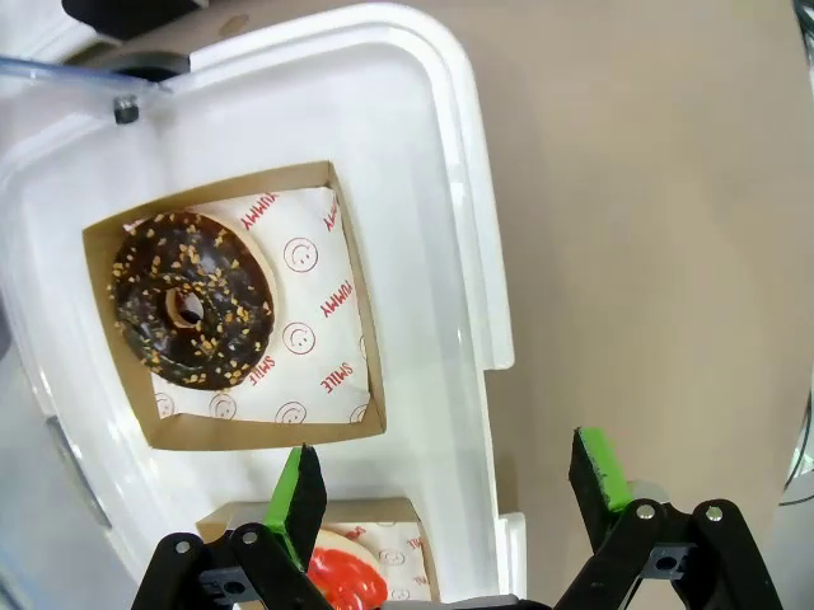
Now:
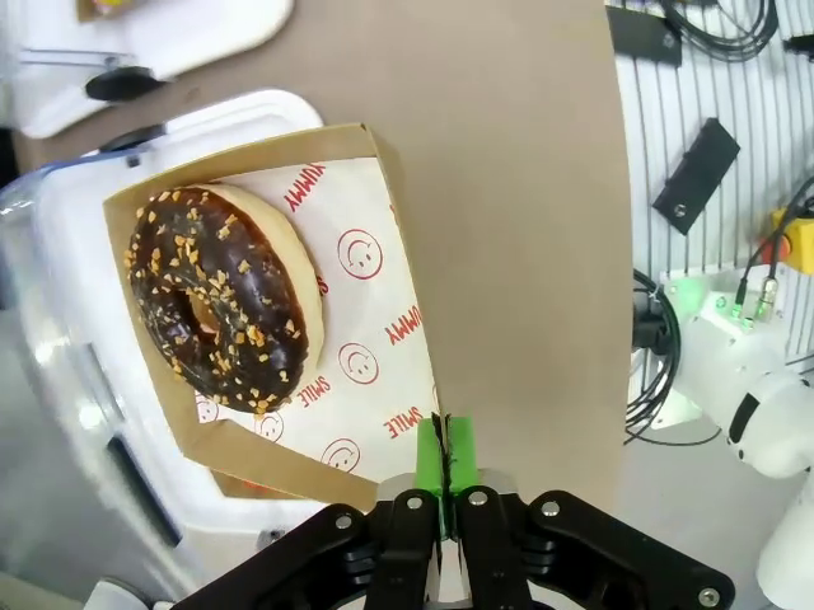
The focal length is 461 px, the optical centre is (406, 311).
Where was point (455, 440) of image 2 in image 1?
moved
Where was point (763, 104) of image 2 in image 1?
out of view
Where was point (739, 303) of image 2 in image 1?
out of view
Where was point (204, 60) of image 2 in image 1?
out of view
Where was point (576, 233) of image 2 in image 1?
[779, 260]
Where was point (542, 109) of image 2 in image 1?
[746, 88]
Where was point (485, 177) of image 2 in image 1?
[687, 174]
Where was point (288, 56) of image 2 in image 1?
out of view
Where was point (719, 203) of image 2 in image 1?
out of view
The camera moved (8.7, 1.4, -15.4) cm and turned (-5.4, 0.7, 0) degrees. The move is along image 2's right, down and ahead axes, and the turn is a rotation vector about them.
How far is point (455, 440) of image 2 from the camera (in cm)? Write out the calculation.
In image 1: it moved, so can't triangulate
Estimated depth ≈ 13.2 cm
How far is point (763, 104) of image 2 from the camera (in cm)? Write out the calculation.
In image 1: out of view, so can't triangulate
Estimated depth ≈ 44.2 cm
